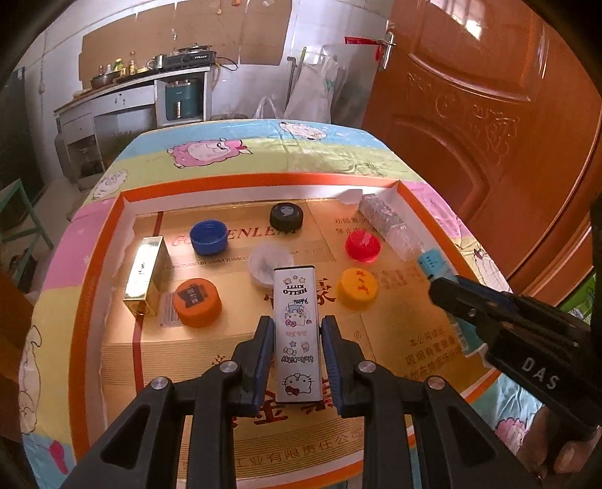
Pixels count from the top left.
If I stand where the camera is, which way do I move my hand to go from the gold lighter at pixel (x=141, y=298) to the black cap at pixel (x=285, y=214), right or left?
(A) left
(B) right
B
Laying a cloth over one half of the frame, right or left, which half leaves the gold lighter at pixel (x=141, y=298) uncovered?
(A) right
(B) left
A
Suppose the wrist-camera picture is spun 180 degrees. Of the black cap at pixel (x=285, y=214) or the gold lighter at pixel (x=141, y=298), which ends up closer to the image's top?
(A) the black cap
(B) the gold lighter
B
